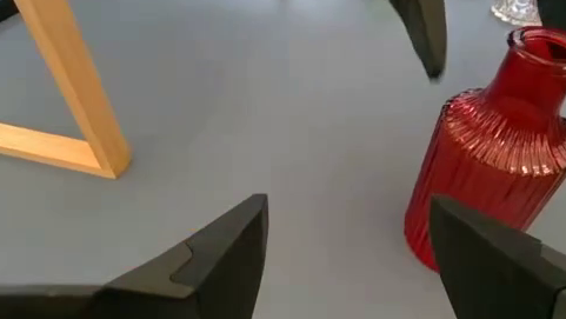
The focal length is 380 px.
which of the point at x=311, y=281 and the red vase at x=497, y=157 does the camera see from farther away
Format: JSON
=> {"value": "point at x=311, y=281"}
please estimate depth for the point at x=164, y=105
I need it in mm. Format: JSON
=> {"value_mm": 313}
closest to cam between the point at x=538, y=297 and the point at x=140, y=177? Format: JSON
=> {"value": "point at x=538, y=297"}
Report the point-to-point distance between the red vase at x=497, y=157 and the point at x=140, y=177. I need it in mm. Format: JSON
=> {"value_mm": 212}
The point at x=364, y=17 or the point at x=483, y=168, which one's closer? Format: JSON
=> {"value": "point at x=483, y=168"}
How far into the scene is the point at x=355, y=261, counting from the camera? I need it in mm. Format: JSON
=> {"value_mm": 212}
